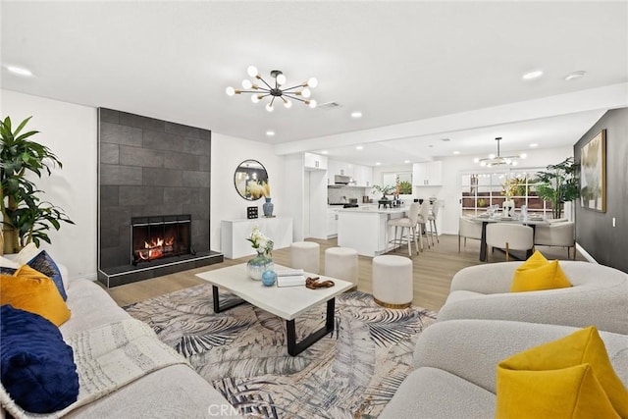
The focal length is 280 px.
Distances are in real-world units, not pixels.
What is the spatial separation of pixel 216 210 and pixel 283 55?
145 inches

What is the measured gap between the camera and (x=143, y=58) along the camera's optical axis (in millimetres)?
2488

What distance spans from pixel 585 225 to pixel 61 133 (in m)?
8.69

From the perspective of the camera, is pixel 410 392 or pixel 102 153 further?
pixel 102 153

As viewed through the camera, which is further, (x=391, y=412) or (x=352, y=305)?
(x=352, y=305)

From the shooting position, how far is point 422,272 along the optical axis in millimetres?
4273

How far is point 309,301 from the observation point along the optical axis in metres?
2.09

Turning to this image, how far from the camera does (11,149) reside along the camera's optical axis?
9.42ft

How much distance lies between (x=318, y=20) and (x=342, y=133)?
338 centimetres

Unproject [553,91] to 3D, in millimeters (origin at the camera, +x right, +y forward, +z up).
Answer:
(2775, 3232, 1362)

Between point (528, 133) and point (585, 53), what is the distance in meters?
3.45

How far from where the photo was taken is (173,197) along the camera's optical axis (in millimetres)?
4656

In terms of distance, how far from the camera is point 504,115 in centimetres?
367

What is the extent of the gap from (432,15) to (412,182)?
7.29 m

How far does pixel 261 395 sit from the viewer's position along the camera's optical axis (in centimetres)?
168

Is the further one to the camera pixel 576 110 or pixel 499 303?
pixel 576 110

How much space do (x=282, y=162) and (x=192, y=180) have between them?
7.66ft

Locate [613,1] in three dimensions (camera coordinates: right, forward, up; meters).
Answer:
(1.89, 1.76, 1.31)

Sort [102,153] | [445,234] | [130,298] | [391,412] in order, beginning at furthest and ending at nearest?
[445,234] > [102,153] > [130,298] > [391,412]

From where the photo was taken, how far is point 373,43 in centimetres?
224

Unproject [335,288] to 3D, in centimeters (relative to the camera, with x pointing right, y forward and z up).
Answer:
(18, 235, -67)

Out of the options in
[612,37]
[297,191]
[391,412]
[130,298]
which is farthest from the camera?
[297,191]

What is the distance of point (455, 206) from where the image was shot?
27.0ft
